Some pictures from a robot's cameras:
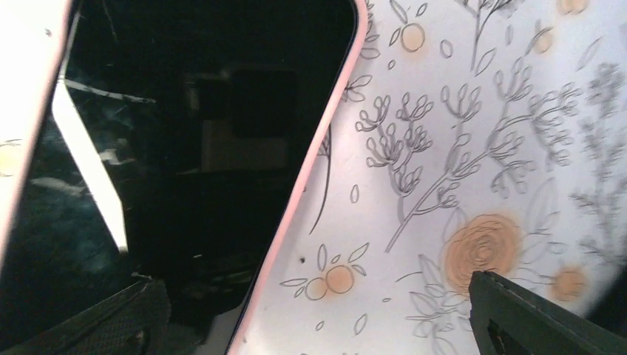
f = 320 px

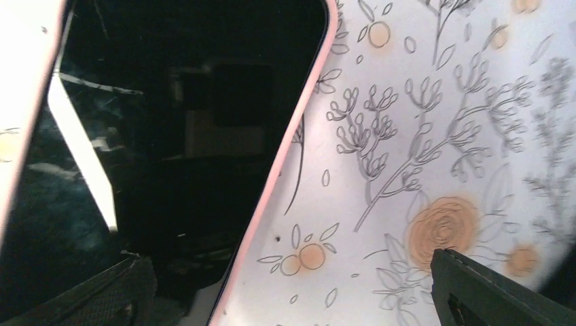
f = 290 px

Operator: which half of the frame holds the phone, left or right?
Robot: left
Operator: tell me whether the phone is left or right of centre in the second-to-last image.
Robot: left
